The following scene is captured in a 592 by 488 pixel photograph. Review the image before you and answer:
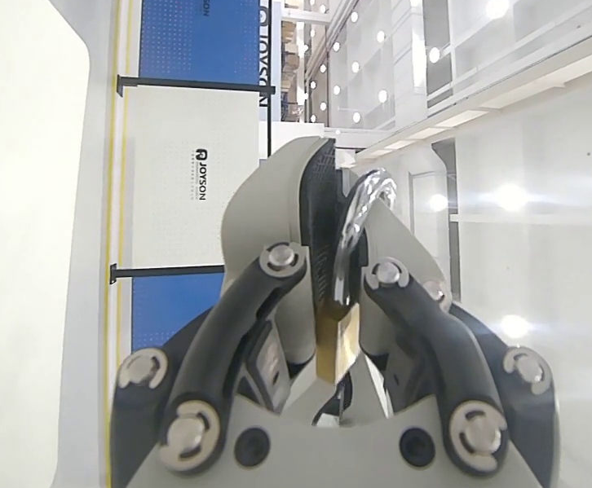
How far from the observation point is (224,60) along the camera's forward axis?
9.197 feet

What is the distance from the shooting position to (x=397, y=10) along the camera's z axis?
22.624 feet

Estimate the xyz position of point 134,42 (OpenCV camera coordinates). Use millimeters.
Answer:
(-1163, -1424, 2704)

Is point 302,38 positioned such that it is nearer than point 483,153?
No

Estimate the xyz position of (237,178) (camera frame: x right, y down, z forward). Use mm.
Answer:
(-443, -494, 2999)

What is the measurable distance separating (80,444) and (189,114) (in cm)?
221.6

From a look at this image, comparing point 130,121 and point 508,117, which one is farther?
point 508,117

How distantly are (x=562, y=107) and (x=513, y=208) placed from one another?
1.707 metres

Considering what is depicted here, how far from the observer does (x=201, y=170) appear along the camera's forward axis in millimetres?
2958

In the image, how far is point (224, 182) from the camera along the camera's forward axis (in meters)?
2.993

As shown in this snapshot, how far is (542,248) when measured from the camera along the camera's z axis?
542.8 cm

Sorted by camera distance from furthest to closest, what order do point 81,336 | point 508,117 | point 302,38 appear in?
point 302,38
point 508,117
point 81,336

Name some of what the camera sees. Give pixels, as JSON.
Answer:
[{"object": "brass lock", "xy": [337, 345]}]

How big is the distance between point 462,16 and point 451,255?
13.927 feet

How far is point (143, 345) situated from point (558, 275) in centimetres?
528.4

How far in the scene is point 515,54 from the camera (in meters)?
5.000

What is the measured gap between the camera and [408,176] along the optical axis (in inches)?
313.07

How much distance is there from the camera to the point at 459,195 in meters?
6.831
